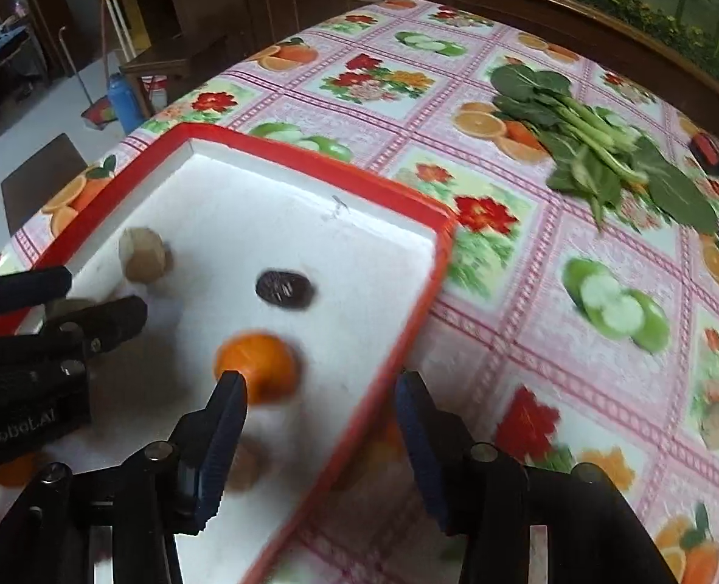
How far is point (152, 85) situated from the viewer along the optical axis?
4.233ft

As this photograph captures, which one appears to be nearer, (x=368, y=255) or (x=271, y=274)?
(x=271, y=274)

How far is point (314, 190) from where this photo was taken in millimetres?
218

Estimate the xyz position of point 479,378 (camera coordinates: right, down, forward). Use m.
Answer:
(0.057, 0.041, 0.167)

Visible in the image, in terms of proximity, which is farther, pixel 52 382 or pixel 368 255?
pixel 368 255

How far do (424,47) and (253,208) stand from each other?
0.963ft

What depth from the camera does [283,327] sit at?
0.578 ft

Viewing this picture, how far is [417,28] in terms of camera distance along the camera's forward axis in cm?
37.7

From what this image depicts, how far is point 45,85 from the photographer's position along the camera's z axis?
2113 millimetres

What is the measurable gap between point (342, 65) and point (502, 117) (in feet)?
0.525

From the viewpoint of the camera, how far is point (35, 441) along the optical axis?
62 mm

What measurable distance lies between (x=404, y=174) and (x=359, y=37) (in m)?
0.238

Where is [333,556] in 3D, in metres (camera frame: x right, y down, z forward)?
(-0.007, 0.109, 0.126)

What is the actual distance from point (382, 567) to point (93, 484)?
0.117 metres

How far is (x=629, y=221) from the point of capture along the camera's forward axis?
0.722ft

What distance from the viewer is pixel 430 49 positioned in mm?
344

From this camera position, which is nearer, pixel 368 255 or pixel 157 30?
pixel 368 255

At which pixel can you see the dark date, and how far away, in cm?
(284, 289), 17.0 cm
